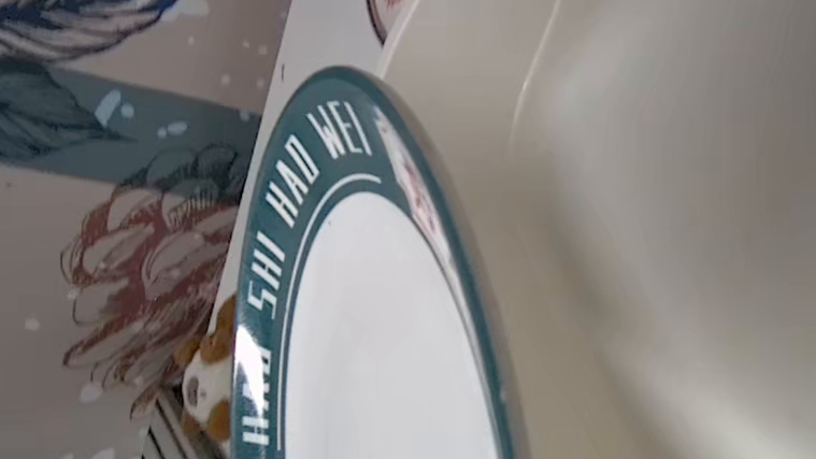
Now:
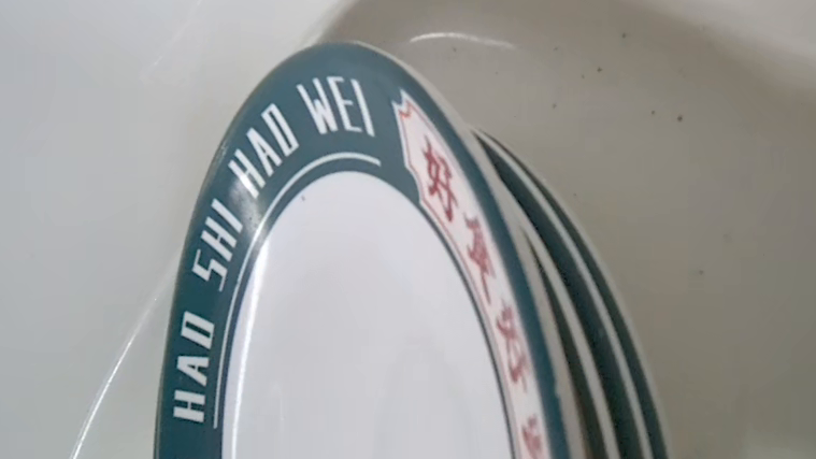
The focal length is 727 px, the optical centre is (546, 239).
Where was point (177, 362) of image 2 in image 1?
out of view
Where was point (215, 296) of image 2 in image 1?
out of view
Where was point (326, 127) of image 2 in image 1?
out of view
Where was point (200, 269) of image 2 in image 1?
out of view
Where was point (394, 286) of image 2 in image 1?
out of view
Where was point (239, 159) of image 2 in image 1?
out of view
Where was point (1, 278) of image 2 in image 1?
out of view
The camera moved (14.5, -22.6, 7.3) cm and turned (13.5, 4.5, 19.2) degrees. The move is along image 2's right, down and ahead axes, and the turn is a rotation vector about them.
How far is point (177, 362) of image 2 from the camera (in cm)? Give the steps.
In image 1: out of view, so can't triangulate
Depth by eye ~ 21.4 cm
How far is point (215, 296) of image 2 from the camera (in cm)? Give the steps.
In image 1: out of view, so can't triangulate
Depth by eye ~ 20.4 cm
